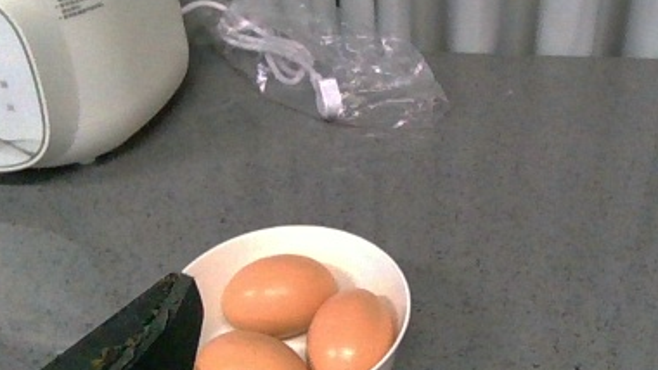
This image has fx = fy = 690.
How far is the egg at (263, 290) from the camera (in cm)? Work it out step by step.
Physical size: about 4.9 cm
Edge pixels: (228, 283), (321, 303)
Size in the image = sqrt((321 - 228)^2 + (303 - 283)^2) = 95 px
Depth = focal length * physical size / size in the image = 690 * 4.9 / 95 = 35.6 cm
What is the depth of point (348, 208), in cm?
47.1
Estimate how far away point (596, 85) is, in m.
0.641
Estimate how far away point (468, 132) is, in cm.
56.1
